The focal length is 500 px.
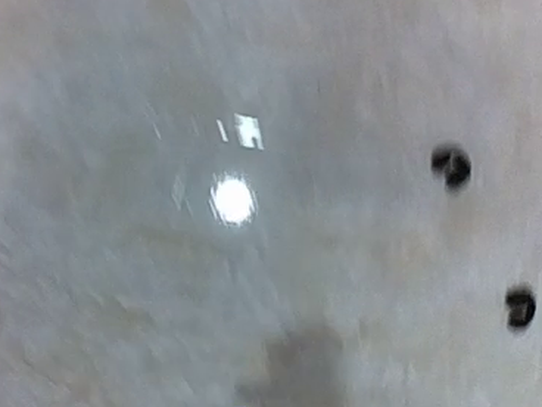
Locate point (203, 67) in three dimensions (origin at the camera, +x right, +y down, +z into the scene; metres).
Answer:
(-0.042, -0.088, 0.313)

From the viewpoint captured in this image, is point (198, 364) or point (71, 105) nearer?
point (198, 364)

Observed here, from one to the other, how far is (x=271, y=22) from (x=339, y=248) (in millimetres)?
152

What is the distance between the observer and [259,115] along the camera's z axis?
1.015 ft

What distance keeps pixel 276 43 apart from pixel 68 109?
0.144m

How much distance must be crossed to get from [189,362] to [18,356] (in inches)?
4.46

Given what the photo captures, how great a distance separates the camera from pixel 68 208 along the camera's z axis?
300 millimetres

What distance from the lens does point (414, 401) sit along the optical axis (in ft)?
0.941

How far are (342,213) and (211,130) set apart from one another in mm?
95

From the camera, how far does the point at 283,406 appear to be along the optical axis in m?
0.286

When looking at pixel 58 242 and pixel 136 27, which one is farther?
pixel 136 27

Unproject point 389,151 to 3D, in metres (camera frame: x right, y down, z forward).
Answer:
(0.074, -0.032, 0.308)

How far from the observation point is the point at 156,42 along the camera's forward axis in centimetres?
31.5

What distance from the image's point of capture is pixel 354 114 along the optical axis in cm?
31.1

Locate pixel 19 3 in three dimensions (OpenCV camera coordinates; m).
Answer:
(-0.184, -0.149, 0.319)

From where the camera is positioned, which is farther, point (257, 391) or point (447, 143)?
point (447, 143)

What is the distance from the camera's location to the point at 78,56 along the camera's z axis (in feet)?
1.029

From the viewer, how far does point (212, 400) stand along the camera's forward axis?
0.285 meters

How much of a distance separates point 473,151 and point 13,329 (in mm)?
319

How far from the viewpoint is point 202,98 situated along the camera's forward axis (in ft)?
1.018

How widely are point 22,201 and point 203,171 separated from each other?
0.122 metres
